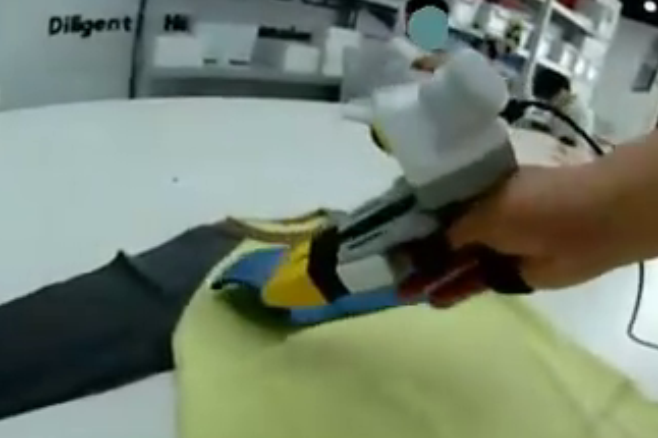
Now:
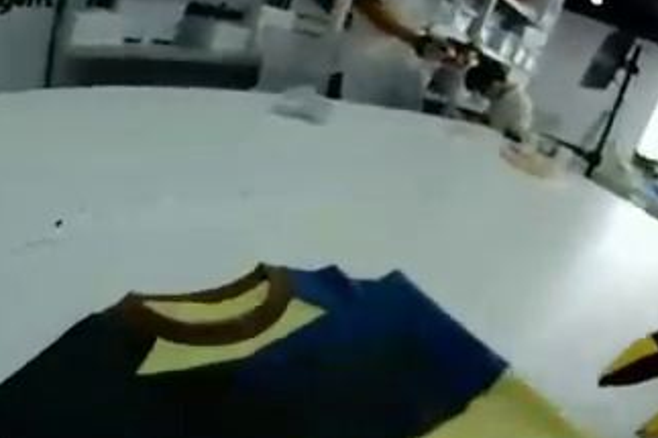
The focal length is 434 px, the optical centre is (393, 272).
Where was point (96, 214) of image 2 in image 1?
[203, 179]
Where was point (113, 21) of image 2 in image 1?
[190, 43]
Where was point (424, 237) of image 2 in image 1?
hidden
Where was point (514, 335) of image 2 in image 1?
hidden
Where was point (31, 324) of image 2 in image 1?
[161, 231]
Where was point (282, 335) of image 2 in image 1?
hidden
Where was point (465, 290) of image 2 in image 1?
hidden
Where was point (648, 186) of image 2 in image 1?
out of view
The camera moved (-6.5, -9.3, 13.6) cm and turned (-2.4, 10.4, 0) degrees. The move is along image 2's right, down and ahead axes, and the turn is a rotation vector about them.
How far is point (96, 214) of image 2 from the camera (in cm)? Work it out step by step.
Same point in image 1: (203, 179)
Lens distortion: too large to triangulate
Depth by eye ≈ 34.4 cm
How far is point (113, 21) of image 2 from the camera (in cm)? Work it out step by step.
Same point in image 1: (190, 43)
Lens distortion: too large to triangulate
Depth by eye ≈ 137.0 cm
